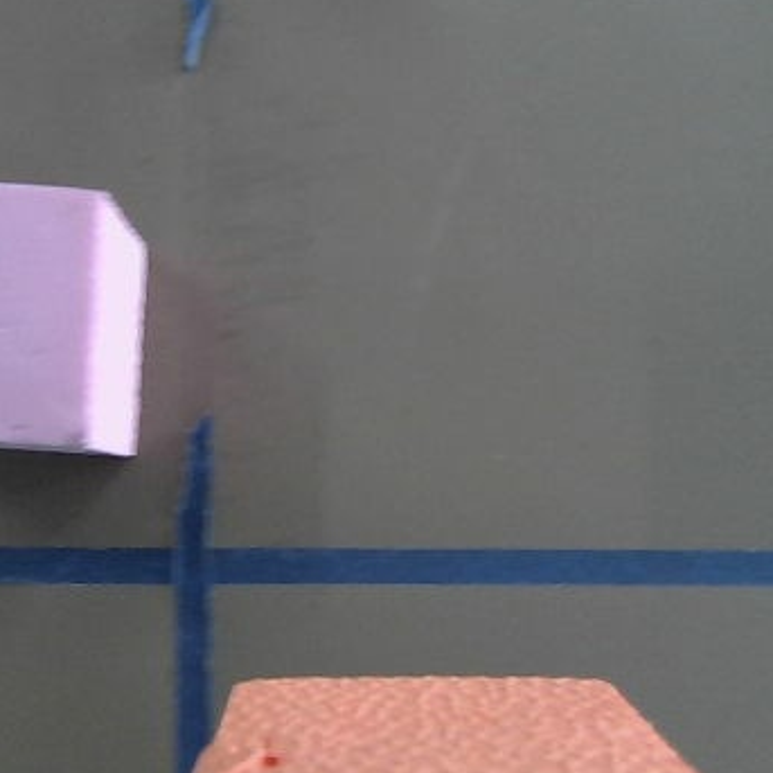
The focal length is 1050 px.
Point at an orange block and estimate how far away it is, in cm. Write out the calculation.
Location: (445, 762)
Endpoints: (199, 763), (683, 763)
Size in the image = 683 − 199 = 484 px
Physical size ≈ 4.8 cm
Depth = focal length × physical size / size in the image = 1050 × 4.8 / 484 = 10.4 cm
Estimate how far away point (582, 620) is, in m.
0.290
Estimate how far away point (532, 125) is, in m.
0.315
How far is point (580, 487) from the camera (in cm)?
29.6
